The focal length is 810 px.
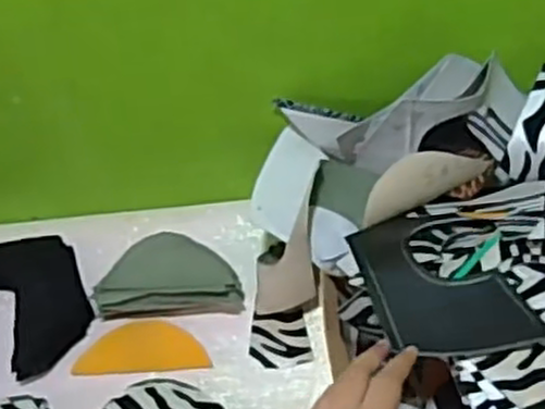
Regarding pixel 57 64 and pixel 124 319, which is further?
pixel 124 319

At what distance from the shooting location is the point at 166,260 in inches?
27.70

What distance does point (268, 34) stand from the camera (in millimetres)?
624

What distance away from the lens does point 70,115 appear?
2.288ft

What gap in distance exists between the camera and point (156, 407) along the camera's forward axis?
65.6 centimetres

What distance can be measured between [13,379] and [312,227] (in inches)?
10.99

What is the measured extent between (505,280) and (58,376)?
385 mm

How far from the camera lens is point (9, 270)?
726 mm

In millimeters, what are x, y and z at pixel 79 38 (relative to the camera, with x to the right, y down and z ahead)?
(-140, -122, 636)

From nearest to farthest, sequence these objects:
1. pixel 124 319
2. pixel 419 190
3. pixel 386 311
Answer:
pixel 386 311 < pixel 419 190 < pixel 124 319

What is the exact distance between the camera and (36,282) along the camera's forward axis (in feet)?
2.371

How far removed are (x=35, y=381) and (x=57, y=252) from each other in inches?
4.51

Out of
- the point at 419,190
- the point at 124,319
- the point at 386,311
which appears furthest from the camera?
the point at 124,319

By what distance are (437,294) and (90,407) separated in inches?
12.25

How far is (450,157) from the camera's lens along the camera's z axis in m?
0.596

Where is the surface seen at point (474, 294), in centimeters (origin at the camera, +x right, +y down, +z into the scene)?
(13.5, 6.0, 52.2)

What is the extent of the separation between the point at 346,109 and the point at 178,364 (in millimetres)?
253

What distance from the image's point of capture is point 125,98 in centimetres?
68.4

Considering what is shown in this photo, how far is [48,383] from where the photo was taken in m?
0.692

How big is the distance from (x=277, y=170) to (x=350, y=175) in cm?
6.7

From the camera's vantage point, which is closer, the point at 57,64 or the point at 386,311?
the point at 386,311

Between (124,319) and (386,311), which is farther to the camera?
(124,319)

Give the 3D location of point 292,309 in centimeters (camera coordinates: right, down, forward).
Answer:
(1.7, 8.8, 67.7)
